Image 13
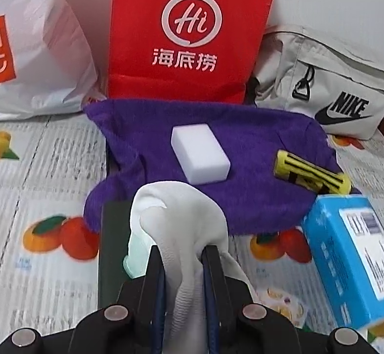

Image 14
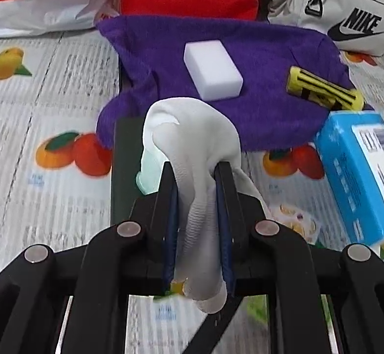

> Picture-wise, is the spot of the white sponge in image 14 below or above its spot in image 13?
Above
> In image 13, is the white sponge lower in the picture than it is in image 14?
Yes
